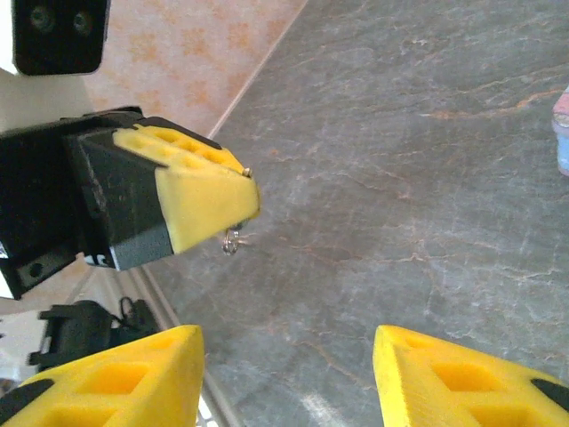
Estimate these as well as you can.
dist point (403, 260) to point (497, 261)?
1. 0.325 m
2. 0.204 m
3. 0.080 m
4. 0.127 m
3. 0.080 m
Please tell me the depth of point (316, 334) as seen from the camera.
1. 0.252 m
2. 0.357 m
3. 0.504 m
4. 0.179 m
2. 0.357 m
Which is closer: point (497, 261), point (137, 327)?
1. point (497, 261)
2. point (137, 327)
1. point (497, 261)
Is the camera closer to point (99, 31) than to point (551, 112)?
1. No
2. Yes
2. Yes
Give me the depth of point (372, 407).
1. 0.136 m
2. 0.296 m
2. 0.296 m
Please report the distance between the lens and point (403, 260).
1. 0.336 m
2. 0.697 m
1. 0.336 m
